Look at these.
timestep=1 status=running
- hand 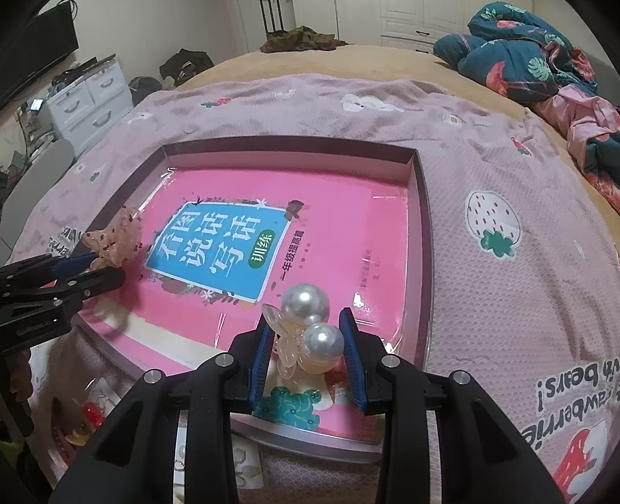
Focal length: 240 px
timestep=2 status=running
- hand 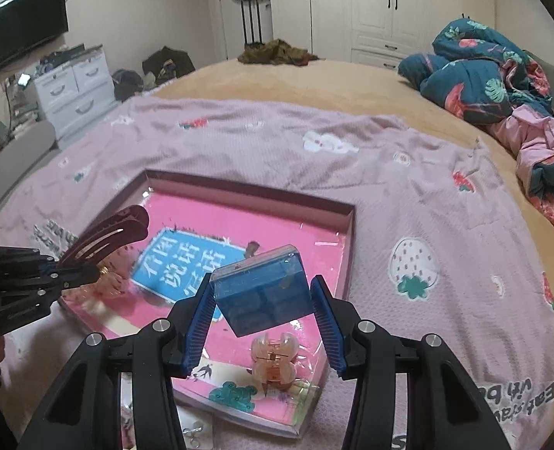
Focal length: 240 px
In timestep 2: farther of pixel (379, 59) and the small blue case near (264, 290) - pixel (379, 59)
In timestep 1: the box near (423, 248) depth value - 14.1 cm
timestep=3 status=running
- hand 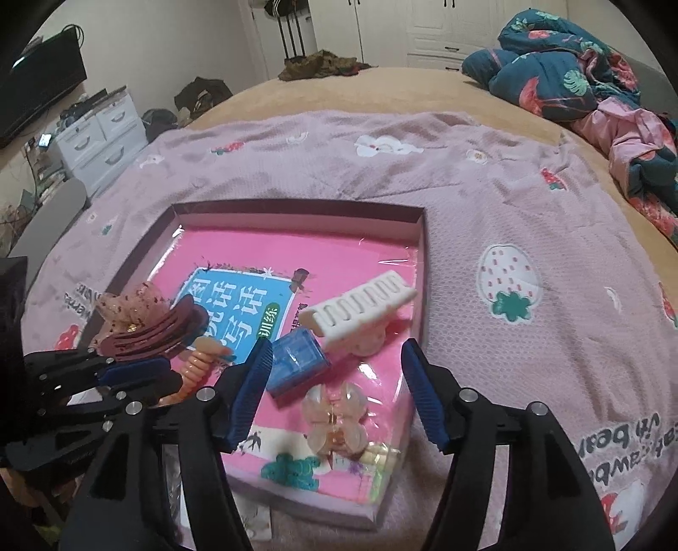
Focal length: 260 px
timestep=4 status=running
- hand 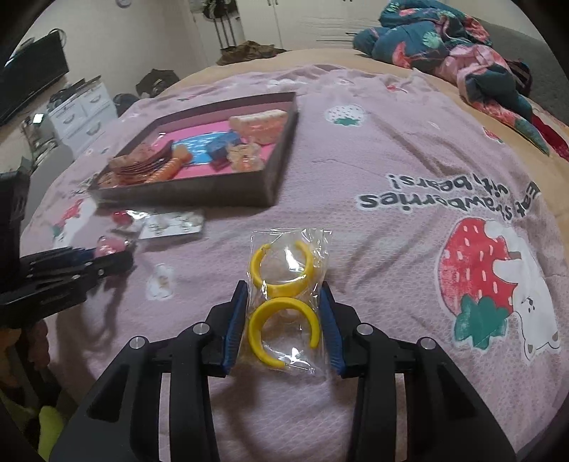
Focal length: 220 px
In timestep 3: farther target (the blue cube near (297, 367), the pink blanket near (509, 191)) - the pink blanket
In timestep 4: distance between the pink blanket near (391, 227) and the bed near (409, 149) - 12.8 cm
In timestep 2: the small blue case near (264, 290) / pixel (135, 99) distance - 85.0 cm
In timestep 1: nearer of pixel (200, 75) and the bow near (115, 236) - the bow near (115, 236)
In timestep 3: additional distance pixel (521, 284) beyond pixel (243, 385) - 9.3 cm
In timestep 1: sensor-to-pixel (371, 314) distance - 14.5 cm
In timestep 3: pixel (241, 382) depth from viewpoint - 8.3 cm
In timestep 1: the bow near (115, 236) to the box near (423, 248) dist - 24.0 cm
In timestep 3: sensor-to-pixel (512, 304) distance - 16.7 cm
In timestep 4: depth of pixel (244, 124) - 23.6 cm
